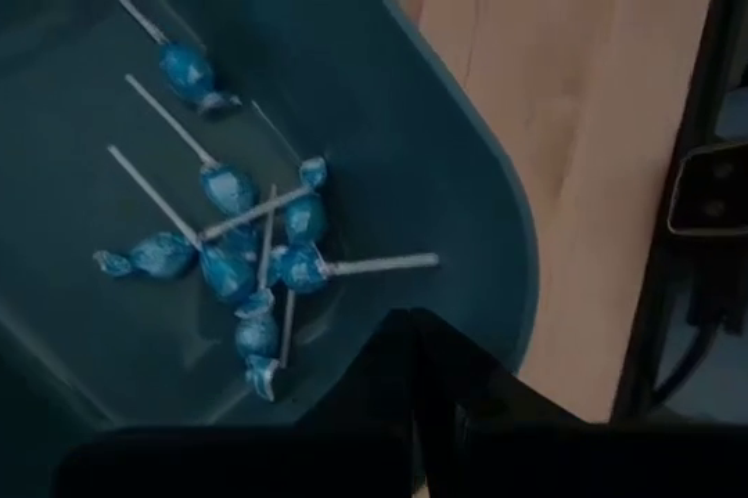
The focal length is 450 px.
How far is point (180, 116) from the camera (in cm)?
19.4
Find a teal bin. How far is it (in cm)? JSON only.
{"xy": [68, 353], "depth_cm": 18.6}
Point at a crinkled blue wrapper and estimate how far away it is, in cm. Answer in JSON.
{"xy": [159, 257], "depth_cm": 18.5}
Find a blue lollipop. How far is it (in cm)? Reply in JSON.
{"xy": [184, 67], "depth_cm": 18.3}
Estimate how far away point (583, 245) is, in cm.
23.0
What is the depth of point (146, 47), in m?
0.19
